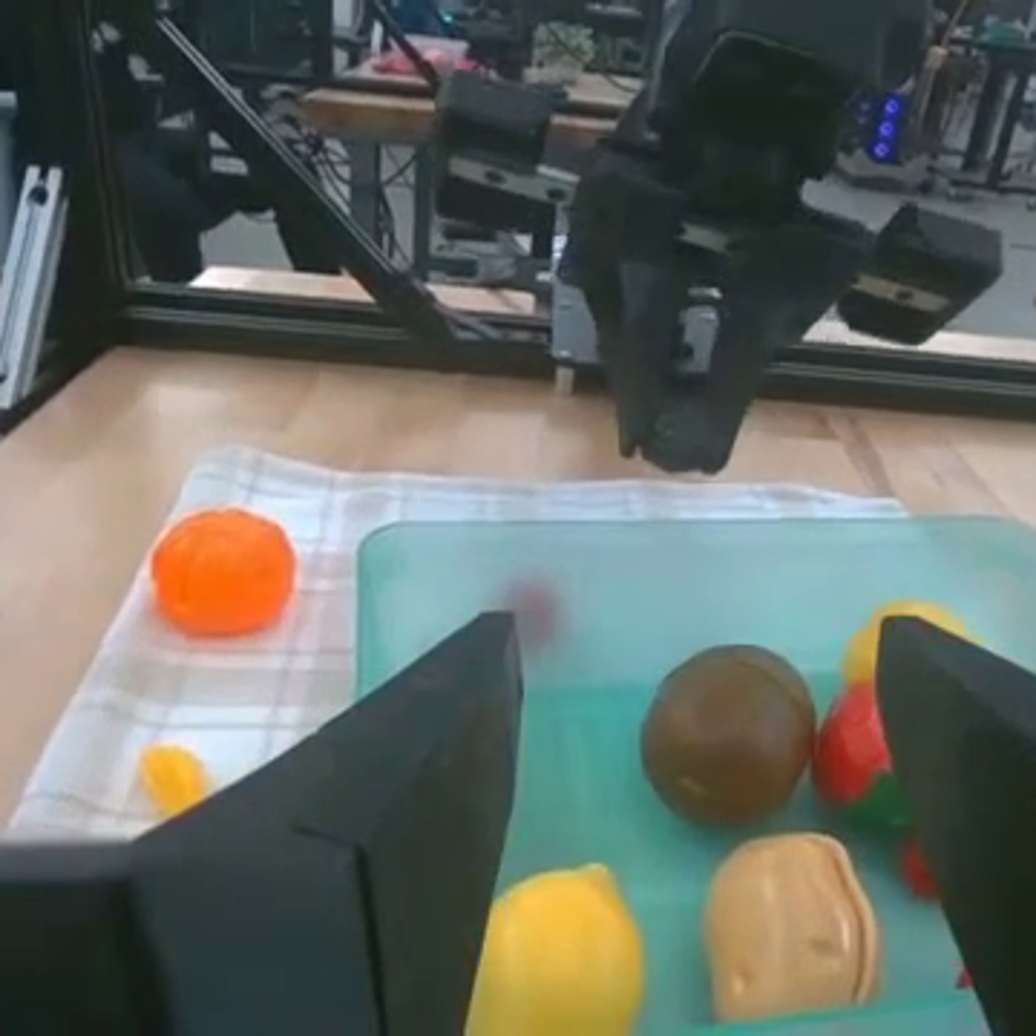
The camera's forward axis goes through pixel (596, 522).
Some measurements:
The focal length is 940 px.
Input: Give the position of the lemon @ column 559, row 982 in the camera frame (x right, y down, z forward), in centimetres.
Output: [-0.7, 10.5, 20.6]
